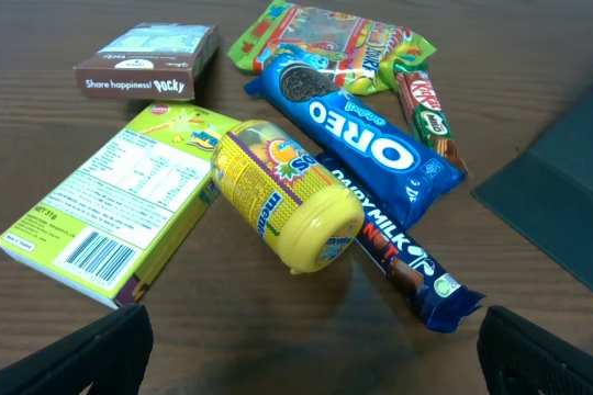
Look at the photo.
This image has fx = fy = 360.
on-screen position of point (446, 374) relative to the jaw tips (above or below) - Below.
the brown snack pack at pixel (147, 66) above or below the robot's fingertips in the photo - Above.
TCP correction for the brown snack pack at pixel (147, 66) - Left 113 mm, then up 46 mm.
